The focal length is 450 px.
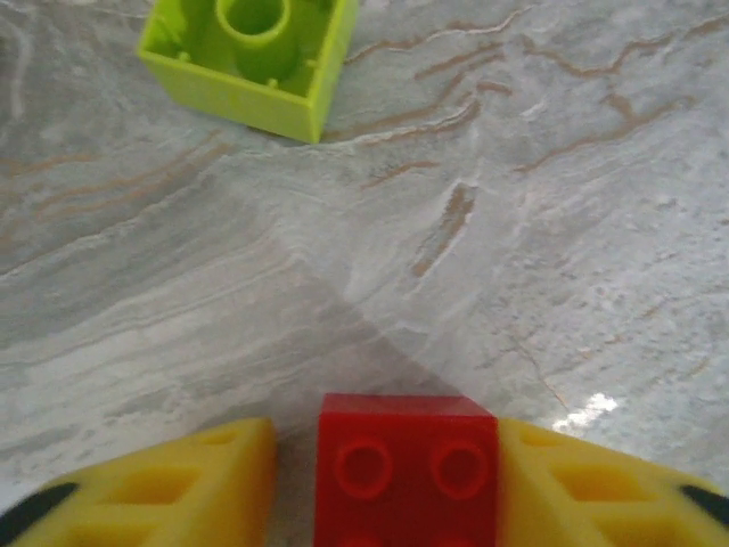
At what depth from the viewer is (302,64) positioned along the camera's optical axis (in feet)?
0.31

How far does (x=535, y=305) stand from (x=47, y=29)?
125 millimetres

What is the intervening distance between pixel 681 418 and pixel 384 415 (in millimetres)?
73

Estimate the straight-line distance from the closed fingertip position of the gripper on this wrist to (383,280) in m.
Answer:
0.03

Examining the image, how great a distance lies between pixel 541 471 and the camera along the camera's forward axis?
67mm

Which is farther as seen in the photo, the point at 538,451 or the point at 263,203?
the point at 263,203

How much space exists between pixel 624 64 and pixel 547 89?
0.068 ft

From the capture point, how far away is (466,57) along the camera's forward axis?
10.4cm

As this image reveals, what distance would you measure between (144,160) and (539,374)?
0.10 m

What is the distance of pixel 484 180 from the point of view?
0.334ft

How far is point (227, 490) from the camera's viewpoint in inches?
2.59

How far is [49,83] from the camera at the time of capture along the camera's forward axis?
97mm

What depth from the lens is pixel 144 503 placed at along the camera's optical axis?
0.07m

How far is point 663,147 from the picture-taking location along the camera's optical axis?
10.5 cm

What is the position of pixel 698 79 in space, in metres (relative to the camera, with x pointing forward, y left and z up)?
(0.107, -0.080, 0.047)

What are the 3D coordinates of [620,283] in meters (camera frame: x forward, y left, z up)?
(0.102, -0.057, -0.002)

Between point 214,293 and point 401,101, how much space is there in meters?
0.06

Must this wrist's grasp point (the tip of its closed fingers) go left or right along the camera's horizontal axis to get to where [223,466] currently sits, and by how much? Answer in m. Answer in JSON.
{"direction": "left", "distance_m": 0.024}

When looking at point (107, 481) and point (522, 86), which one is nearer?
point (107, 481)

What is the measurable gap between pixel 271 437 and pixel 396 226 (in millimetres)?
52

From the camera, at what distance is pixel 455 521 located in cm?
7.4

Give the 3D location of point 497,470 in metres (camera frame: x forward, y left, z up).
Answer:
(0.077, -0.022, -0.034)

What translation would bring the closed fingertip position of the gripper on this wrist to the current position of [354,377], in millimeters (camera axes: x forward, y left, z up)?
(4, 5, 13)

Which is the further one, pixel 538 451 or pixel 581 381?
pixel 581 381
